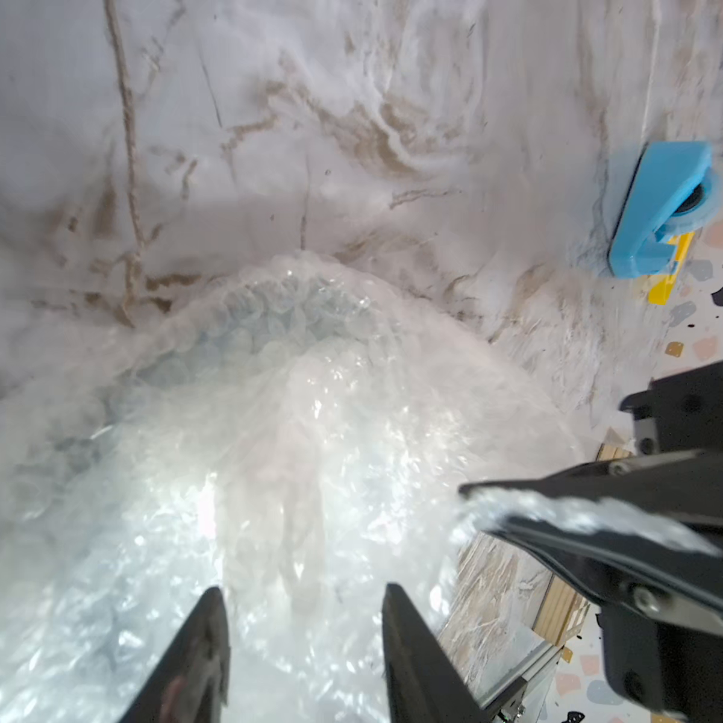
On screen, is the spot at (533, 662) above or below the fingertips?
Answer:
The spot at (533, 662) appears below the fingertips in the photo.
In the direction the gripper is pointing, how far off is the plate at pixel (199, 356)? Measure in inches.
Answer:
Roughly 2 inches ahead of the tips.
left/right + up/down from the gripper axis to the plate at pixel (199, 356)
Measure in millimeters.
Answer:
Go 35 millimeters to the left and 33 millimeters up.
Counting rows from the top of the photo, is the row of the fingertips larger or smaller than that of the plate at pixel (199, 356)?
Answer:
The row number is larger for the fingertips.
